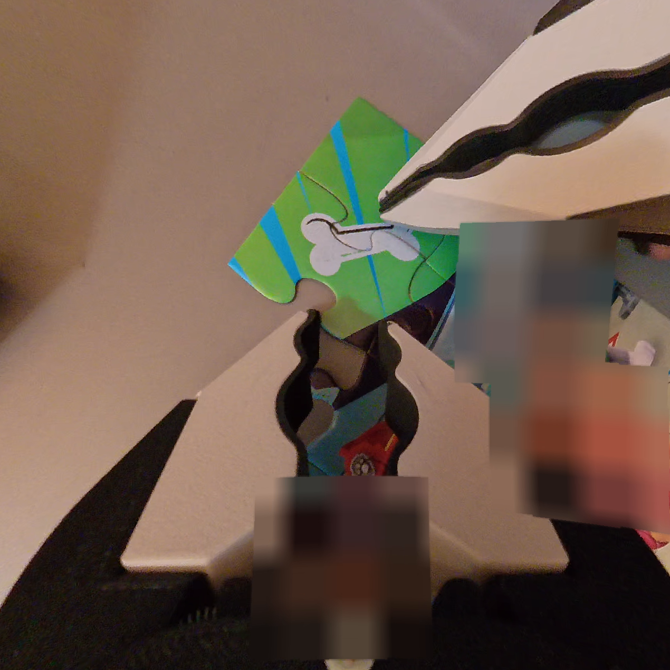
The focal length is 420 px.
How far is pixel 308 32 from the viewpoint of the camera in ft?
0.602

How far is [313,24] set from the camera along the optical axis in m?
0.185

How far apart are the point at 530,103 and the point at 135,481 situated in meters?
0.138

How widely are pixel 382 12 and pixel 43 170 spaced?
0.150 metres

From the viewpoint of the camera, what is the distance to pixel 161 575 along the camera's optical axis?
0.061 metres

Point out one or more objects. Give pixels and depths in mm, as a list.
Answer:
- white bone [333, 247]: 163 mm

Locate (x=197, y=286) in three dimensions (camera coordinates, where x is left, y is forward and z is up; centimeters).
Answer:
(4.7, 15.2, 1.5)

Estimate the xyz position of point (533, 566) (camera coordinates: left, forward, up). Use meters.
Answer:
(-0.030, 0.060, -0.035)

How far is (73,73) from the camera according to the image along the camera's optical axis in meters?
0.163

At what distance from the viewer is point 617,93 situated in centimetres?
11.9

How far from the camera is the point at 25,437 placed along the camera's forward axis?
132mm

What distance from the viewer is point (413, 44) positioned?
0.191 m

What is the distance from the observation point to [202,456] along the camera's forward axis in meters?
0.082

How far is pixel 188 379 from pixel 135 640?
0.315 feet
